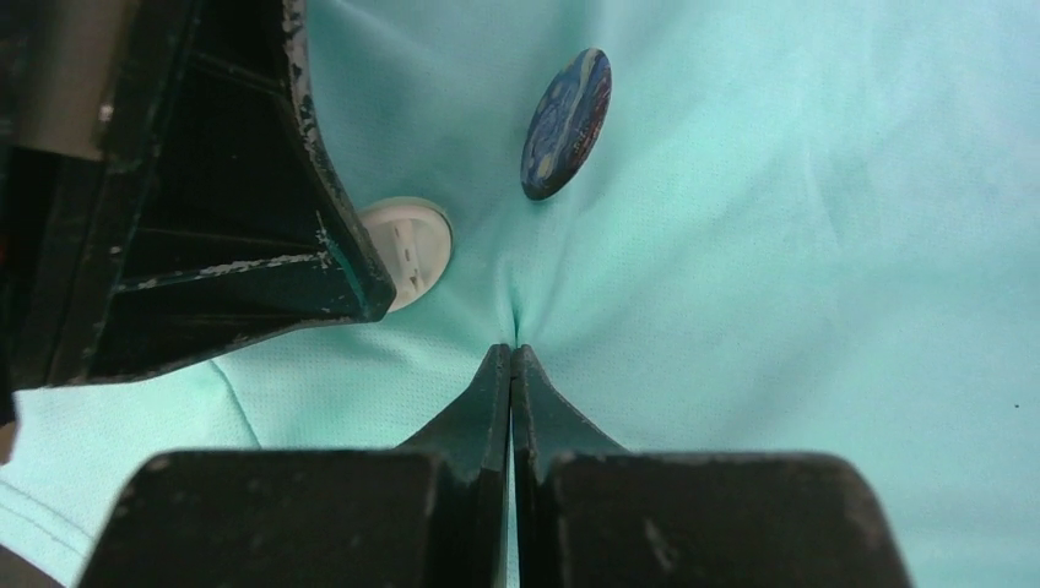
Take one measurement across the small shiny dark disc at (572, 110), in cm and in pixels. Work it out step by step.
Physical size ≈ 4.4 cm
Opposite edges: (529, 198), (602, 53)
Apparent size = √((602 − 529)² + (198 − 53)²) = 162 px
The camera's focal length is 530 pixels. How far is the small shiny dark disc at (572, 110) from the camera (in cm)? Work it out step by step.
Distance = focal length × physical size / apparent size = 530 × 4.4 / 162 = 14.4 cm
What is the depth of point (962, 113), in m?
0.179
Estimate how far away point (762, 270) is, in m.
0.176
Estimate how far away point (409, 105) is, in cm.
16.9
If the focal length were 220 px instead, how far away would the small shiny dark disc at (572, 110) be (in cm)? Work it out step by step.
Distance = focal length × physical size / apparent size = 220 × 4.4 / 162 = 6.0 cm
